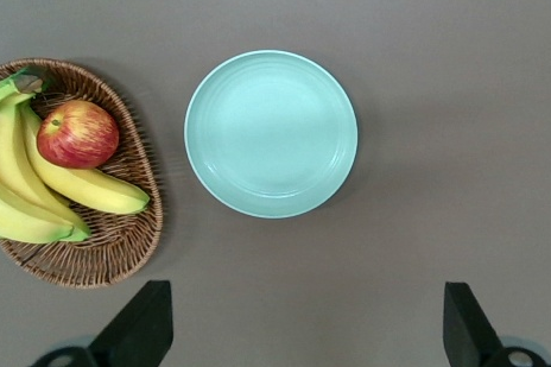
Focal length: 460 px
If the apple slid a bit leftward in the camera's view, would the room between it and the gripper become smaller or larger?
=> larger
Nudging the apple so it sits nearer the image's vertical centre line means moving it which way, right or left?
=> right
